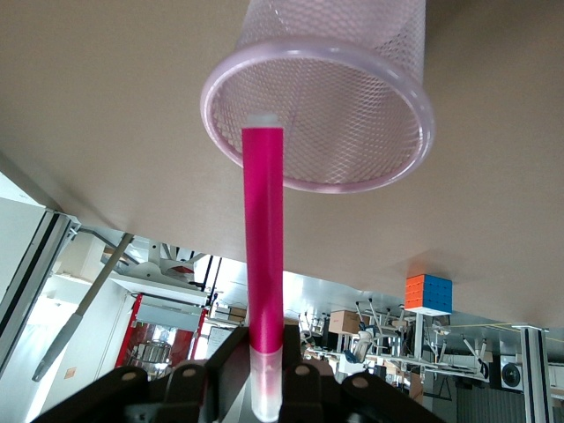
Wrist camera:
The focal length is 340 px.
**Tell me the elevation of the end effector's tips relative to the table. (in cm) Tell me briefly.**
I'd estimate 17.2 cm.

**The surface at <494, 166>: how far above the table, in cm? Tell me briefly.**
Its height is 0.0 cm.

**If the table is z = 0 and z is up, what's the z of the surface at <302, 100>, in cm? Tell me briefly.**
Its height is 5.5 cm.

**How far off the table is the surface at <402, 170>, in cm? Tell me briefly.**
It's 9.0 cm up.

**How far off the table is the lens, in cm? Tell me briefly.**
It's 17.3 cm up.

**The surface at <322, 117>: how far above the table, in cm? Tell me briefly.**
It's 6.0 cm up.

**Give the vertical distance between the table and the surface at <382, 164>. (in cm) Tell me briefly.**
It's 8.4 cm up.

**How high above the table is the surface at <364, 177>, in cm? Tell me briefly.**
It's 8.8 cm up.

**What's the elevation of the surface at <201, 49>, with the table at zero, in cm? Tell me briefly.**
Its height is 0.0 cm.

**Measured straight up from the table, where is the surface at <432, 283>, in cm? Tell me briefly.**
It's 1.8 cm up.

